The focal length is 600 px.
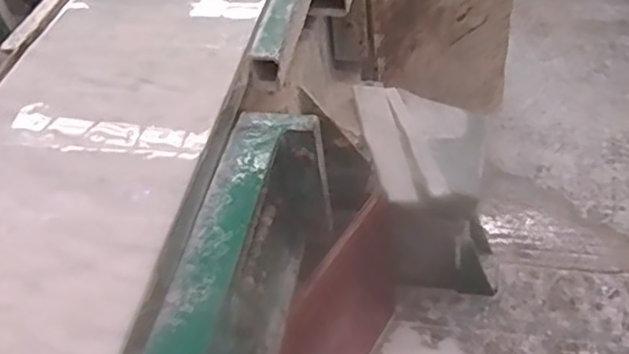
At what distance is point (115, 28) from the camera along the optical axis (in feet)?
2.975

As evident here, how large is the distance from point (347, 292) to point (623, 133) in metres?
1.076

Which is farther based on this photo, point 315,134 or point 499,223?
point 499,223

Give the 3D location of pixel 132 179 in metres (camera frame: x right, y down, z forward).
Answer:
(-0.194, 0.003, 0.681)

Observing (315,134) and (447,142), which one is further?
(447,142)

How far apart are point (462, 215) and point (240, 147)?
581 mm

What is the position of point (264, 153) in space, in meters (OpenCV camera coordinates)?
(-0.057, -0.028, 0.735)

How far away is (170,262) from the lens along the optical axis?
0.625m

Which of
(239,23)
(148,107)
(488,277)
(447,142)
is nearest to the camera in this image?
(148,107)

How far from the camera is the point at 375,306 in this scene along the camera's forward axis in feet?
4.034

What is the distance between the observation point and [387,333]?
4.377 feet

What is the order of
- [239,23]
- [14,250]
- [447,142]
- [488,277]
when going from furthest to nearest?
1. [488,277]
2. [447,142]
3. [239,23]
4. [14,250]

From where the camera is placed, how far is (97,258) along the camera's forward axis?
61.6cm

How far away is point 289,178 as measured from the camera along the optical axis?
800mm

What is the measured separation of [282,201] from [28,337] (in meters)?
0.349

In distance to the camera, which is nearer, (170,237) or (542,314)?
(170,237)

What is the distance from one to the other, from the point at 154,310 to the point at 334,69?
84.5 centimetres

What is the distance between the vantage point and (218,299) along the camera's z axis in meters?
0.605

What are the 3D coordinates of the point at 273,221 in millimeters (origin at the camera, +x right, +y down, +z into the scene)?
(-53, 61, 834)

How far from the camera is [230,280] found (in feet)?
2.048

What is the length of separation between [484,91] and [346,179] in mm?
768

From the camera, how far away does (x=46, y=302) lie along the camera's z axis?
58.7 cm

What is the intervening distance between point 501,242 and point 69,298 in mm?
1109
